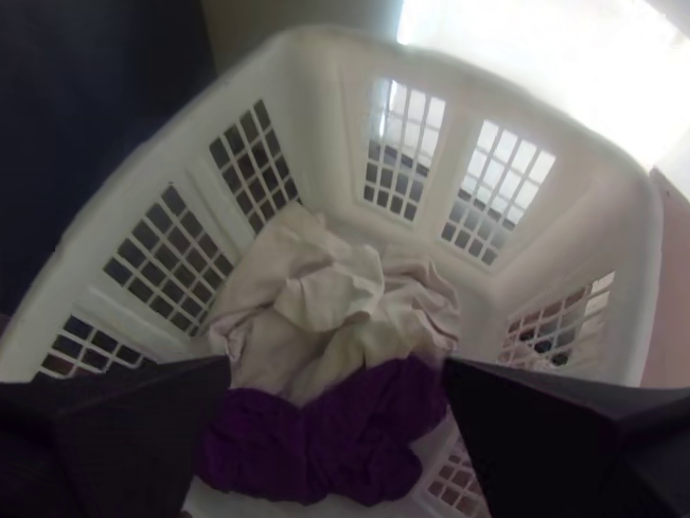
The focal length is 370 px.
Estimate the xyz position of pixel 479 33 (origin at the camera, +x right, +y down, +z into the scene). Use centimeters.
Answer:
(21.0, -35.1, 46.3)

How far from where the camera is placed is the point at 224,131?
32.9 cm

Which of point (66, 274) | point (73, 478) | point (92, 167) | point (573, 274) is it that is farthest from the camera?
point (92, 167)

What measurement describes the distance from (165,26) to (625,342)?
3.208 feet

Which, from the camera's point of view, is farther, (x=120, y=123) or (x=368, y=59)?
(x=120, y=123)

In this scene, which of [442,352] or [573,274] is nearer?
[573,274]

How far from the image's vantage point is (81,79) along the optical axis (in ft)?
1.72

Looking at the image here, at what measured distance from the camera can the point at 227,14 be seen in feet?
2.33

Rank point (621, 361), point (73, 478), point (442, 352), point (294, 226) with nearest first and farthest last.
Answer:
point (73, 478), point (621, 361), point (442, 352), point (294, 226)

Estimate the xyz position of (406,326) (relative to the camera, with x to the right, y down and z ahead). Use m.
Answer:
(0.067, 0.073, 0.389)

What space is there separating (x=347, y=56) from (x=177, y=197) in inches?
8.88

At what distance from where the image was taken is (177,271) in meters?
0.36

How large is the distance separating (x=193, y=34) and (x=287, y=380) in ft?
2.79

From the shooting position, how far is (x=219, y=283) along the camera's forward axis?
1.398ft

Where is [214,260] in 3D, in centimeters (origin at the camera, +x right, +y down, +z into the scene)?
(-15.1, 0.1, 40.6)

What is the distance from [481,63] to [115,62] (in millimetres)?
718

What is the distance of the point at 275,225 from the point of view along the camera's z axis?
1.504ft

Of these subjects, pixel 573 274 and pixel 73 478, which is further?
pixel 573 274

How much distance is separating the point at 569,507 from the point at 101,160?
87.8 cm

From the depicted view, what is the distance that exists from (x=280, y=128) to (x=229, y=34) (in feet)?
1.97

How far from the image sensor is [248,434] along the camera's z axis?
0.35m

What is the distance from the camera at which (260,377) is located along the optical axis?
0.40 metres

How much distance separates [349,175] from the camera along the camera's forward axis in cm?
48.3
